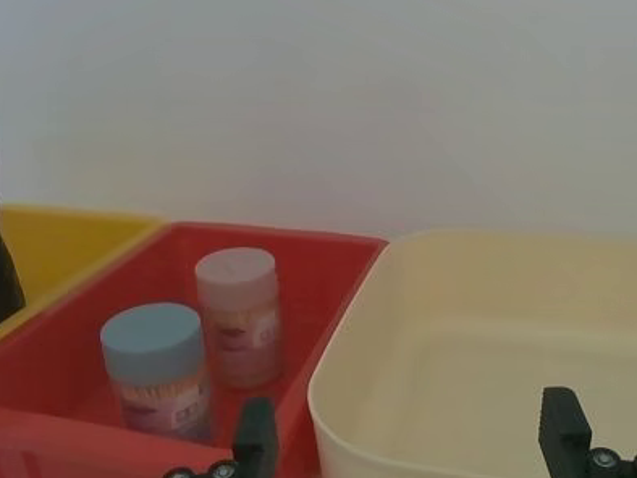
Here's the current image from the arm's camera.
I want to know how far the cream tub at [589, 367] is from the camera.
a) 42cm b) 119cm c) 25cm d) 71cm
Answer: a) 42cm
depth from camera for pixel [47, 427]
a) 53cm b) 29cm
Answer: b) 29cm
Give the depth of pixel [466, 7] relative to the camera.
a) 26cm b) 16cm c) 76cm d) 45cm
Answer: d) 45cm
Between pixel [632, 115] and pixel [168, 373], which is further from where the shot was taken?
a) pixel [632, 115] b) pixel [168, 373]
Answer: a) pixel [632, 115]
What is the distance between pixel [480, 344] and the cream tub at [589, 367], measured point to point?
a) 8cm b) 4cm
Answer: a) 8cm
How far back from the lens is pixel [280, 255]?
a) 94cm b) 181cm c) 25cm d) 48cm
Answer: d) 48cm
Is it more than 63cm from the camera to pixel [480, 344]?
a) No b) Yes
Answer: a) No
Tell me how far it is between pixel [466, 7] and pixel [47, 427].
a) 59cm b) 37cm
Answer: b) 37cm
